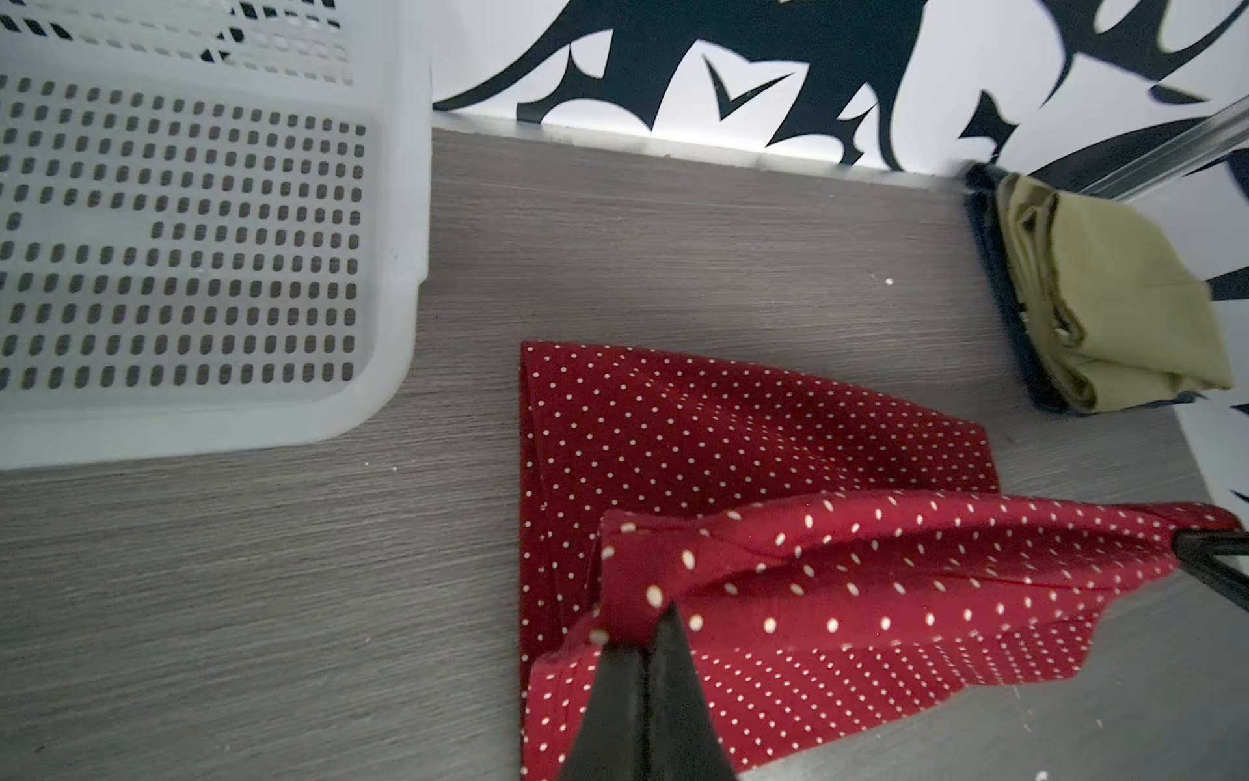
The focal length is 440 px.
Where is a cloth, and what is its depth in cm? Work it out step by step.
Pixel: (1125, 334)
Edges: (1084, 196), (1144, 403)
Apparent size = √((1144 − 1084)² + (403 − 196)²) = 216 px
Physical size ≈ 20.2 cm
Distance = focal length × physical size / apparent size = 440 × 20.2 / 216 = 41.1 cm
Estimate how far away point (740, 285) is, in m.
0.371
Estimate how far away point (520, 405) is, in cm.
28.7
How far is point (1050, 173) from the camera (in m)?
0.561
